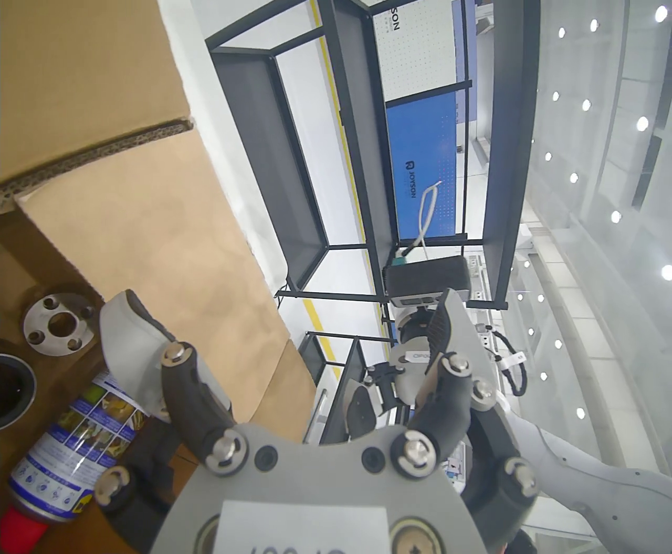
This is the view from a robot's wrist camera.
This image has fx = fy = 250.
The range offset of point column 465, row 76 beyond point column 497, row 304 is 1.3 meters.
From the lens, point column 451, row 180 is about 2.6 meters away.
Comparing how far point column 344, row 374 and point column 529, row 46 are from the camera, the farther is point column 344, row 374.
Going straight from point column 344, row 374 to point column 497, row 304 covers 1.0 meters.
